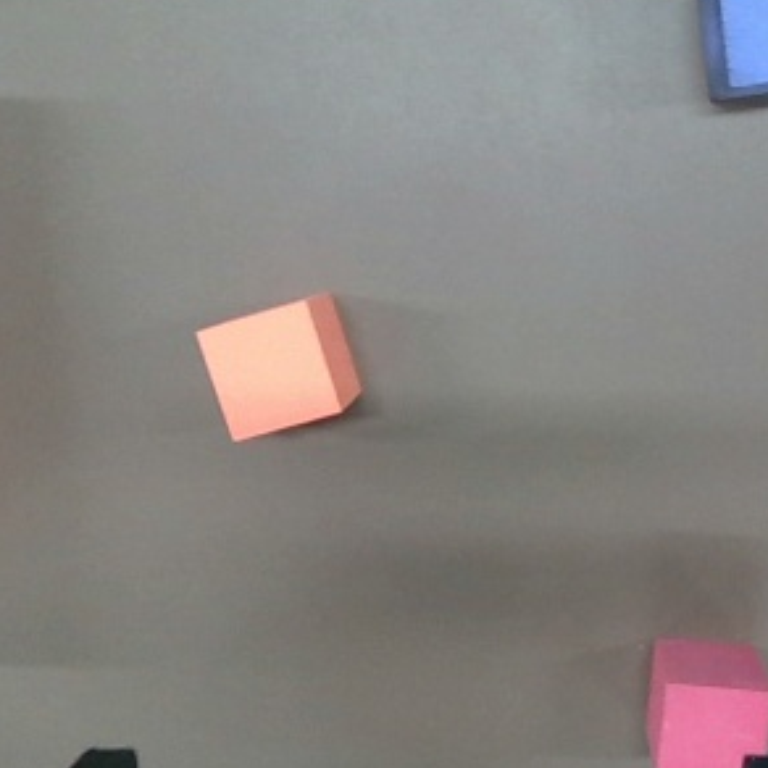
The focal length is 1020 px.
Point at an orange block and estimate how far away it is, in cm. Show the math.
Location: (280, 366)
Endpoints: (214, 388), (348, 348)
Apparent size = sqrt((348 - 214)^2 + (388 - 348)^2) = 140 px
Real size ≈ 7.3 cm
Distance from the camera = focal length * real size / apparent size = 1020 * 7.3 / 140 = 53.2 cm
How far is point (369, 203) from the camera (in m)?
0.560
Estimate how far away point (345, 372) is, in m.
0.555
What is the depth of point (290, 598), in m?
0.605
